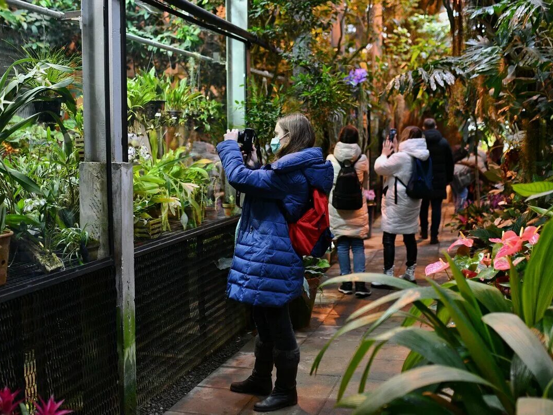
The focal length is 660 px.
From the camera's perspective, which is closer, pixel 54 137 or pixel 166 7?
pixel 54 137

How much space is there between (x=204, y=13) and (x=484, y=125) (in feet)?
14.0

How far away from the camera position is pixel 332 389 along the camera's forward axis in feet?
12.8

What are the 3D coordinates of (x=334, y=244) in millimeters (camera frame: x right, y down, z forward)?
(581, 375, 6661)

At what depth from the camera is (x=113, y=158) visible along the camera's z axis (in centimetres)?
336

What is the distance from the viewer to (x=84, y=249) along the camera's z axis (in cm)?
324

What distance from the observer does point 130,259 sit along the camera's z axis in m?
3.41

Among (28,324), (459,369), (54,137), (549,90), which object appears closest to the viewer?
(459,369)

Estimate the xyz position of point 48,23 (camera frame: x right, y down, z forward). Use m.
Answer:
(-1.12, -0.90, 3.21)

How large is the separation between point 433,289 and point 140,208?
2264 millimetres

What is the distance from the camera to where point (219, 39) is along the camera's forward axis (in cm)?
525

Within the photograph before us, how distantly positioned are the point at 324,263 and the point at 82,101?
2.54m

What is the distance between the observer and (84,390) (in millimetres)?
3089

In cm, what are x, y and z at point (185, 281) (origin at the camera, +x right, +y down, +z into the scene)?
(-58, 47, 418)

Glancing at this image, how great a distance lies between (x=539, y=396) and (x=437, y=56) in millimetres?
10440

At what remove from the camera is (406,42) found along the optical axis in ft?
43.6

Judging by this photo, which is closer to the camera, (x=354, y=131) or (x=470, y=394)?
(x=470, y=394)

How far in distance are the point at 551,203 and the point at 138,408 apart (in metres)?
3.01

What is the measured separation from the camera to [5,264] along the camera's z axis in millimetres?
2728

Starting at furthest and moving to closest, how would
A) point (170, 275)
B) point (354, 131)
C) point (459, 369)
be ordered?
point (354, 131) → point (170, 275) → point (459, 369)

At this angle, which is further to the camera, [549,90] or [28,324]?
[549,90]

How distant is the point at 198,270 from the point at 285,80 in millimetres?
3048

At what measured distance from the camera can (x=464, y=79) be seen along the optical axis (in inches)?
257
